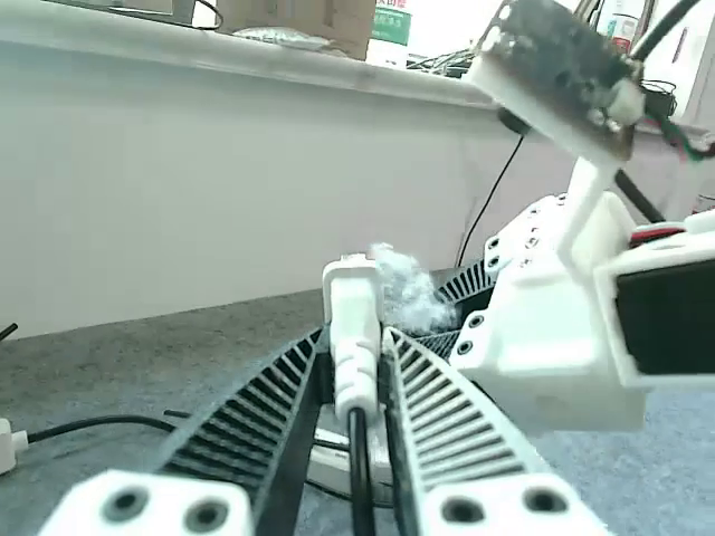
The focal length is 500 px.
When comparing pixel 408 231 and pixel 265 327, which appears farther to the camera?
pixel 408 231

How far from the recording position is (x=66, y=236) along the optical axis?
43.4 cm

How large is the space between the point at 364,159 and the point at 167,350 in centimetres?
31.1

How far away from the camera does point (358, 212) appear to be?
62.8 cm

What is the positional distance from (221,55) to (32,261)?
23.9cm

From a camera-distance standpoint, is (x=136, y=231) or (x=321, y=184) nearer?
(x=136, y=231)

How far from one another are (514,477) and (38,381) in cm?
43.7

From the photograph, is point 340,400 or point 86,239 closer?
point 340,400

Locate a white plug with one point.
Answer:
(350, 294)

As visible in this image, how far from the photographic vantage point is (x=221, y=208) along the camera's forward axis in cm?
51.4

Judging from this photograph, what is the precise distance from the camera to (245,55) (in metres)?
0.463

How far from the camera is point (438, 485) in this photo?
0.079m

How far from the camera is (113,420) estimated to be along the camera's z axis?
1.214 feet

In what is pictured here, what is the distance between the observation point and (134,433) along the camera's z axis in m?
0.362

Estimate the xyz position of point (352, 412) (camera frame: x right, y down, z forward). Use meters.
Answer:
(-0.001, 0.032, 0.112)

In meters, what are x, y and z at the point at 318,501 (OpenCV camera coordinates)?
(-0.024, 0.143, 0.313)

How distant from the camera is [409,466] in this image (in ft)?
0.277

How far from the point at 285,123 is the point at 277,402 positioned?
1.526 ft
